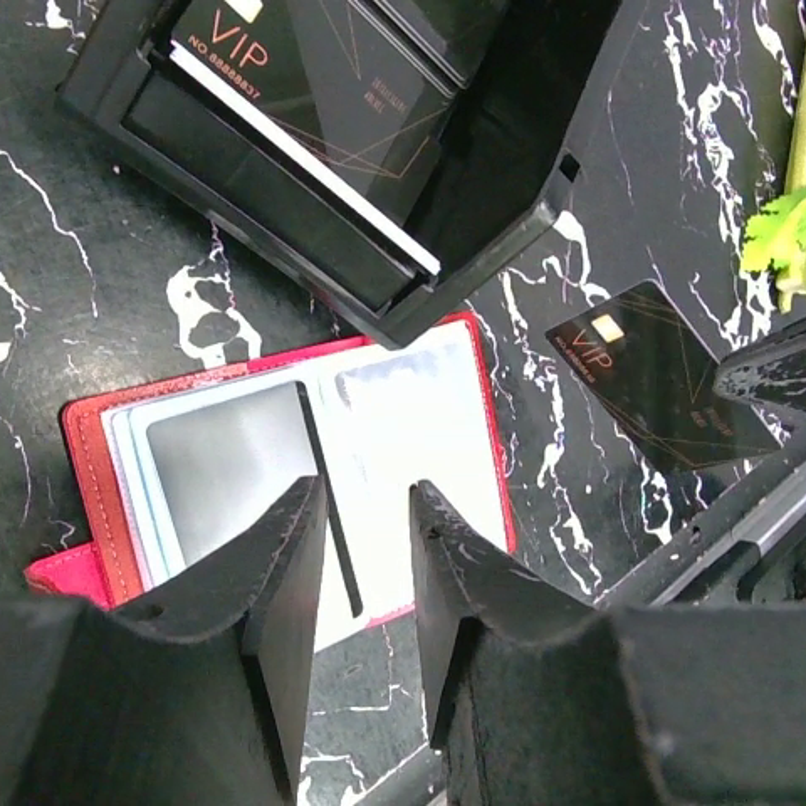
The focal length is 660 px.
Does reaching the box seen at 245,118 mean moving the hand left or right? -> Left
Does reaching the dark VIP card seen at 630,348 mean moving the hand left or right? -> Right
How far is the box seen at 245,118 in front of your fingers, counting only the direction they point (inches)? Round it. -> Around 3 in
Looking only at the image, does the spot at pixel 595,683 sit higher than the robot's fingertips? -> No
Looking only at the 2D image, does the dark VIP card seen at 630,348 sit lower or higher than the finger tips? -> Higher
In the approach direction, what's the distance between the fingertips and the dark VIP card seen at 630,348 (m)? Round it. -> Around 0.10 m
